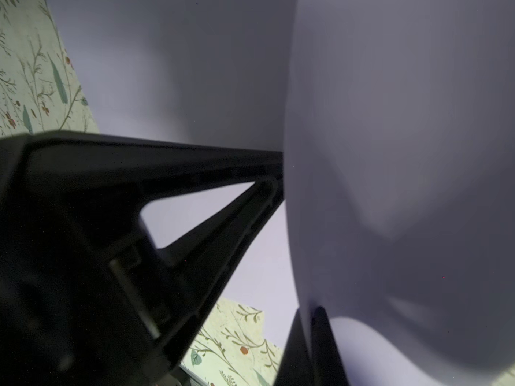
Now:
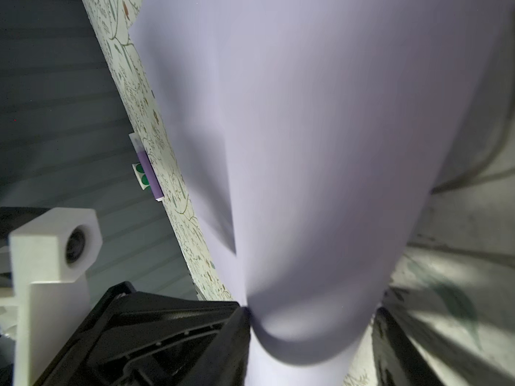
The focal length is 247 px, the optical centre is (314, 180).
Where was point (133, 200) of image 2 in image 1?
out of view
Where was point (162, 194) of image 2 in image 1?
out of view
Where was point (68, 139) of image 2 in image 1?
out of view
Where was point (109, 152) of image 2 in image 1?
out of view
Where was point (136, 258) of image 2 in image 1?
out of view
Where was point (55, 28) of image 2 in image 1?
out of view
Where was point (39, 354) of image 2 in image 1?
out of view
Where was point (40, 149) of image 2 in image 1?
out of view
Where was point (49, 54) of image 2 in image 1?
out of view
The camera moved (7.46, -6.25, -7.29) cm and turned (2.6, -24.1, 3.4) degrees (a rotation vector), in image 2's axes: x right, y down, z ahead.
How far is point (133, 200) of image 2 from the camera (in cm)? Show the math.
Same point in image 1: out of view, so can't triangulate
Depth ≈ 57.1 cm
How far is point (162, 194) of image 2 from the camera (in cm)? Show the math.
Same point in image 1: out of view, so can't triangulate
Depth ≈ 49.9 cm
